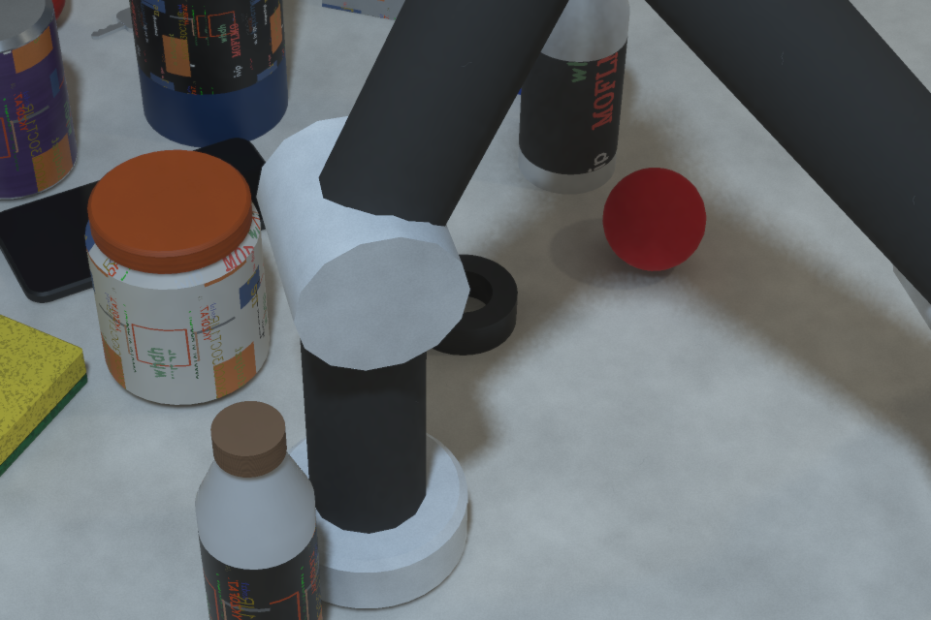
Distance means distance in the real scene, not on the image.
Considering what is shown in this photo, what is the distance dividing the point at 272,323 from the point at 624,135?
0.846 feet

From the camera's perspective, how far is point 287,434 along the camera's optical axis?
953 millimetres

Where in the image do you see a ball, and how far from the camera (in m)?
[654,219], 1.004 m

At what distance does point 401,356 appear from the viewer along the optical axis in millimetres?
770

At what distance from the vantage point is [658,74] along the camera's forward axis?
3.847 ft

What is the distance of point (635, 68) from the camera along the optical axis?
3.860 ft

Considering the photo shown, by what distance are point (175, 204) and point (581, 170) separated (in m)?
0.265

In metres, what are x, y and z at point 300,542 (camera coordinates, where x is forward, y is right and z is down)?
(0.783, -0.069, 0.097)

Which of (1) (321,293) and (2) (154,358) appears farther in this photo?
(2) (154,358)

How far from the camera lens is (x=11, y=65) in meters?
1.011

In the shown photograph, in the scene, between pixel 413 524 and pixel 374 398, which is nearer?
pixel 374 398

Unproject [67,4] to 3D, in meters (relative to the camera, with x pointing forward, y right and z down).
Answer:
(1.215, -0.257, -0.198)

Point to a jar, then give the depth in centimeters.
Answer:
(177,276), 90.1 centimeters

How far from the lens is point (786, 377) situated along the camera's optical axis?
3.239 feet

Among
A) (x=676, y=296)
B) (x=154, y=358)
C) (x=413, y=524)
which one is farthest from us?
(x=676, y=296)

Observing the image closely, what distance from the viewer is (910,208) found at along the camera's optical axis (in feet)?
2.322

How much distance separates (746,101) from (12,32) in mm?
470

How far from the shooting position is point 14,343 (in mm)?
960

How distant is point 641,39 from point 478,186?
180 millimetres
